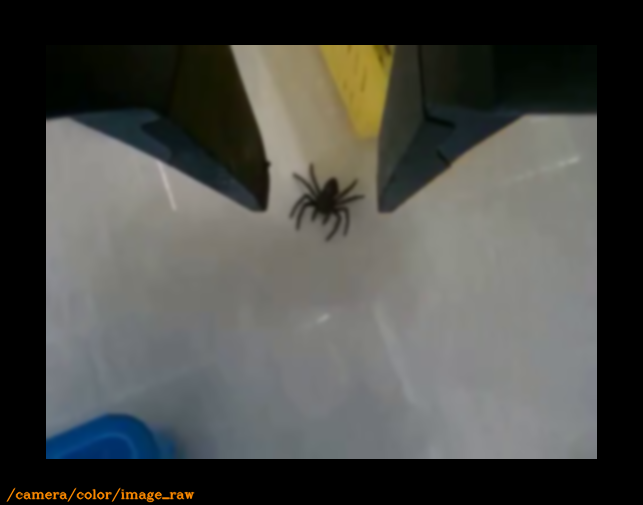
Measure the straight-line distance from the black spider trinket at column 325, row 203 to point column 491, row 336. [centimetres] Roughly 9.6 cm in a straight line.
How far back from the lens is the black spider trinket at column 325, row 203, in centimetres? That's 16.4 cm.
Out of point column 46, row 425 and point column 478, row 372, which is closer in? Should be point column 46, row 425.
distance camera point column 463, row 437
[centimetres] Approximately 15.3 cm.
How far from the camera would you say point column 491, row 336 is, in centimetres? Somewhere near 16.3 cm.
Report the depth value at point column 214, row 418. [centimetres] It's roughly 14.3 cm from the lens.
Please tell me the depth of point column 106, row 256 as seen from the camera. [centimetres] The camera is 14.9 cm from point column 106, row 256.
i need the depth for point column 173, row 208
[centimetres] 15.6 cm.
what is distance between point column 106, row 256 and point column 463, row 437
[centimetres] Roughly 16.2 cm.
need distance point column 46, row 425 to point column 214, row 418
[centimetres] roughly 5.6 cm
